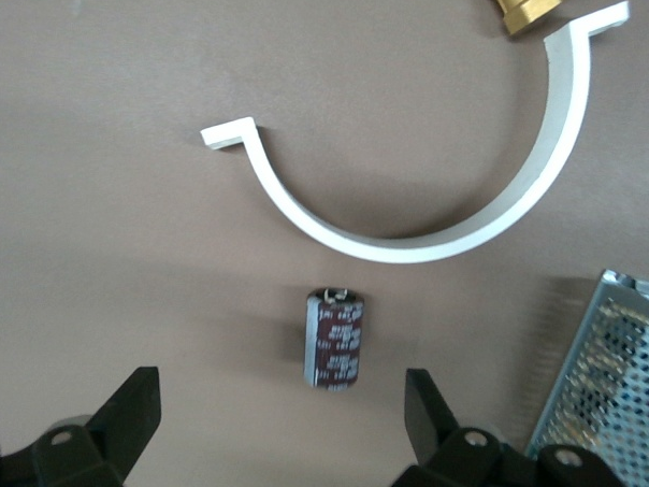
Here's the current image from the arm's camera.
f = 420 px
If the photo is flipped horizontally, on which side of the white curved bracket would the capacitor appear: left or right?

Right.

If the arm picks up objects in order from the right of the image to the left, which does it grab first, the white curved bracket or the capacitor?

The white curved bracket.

With pixel rows counted downward from the top edge, which has the smaller row number, the capacitor or the white curved bracket?

The white curved bracket.

